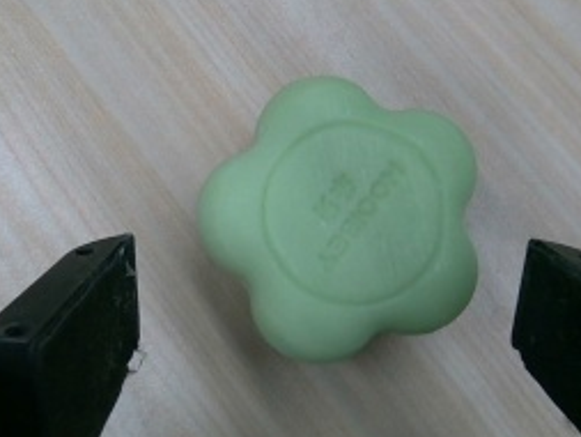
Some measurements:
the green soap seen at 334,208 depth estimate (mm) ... 105
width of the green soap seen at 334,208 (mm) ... 56
